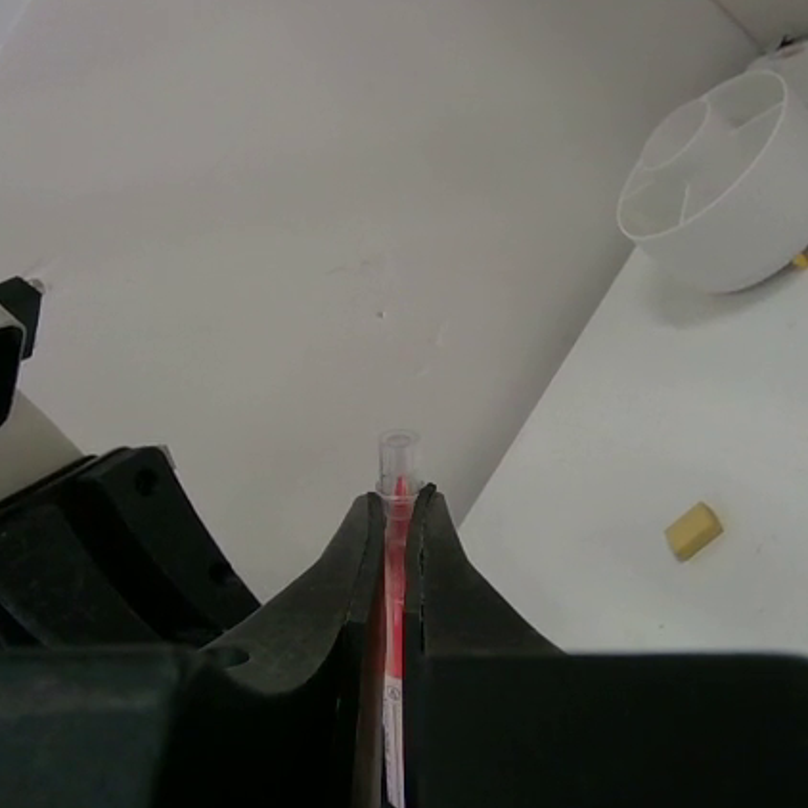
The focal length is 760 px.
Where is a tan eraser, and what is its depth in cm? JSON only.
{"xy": [694, 529], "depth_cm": 48.1}
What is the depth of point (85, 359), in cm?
65.1
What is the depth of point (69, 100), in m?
0.614
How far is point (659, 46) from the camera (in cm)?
76.4
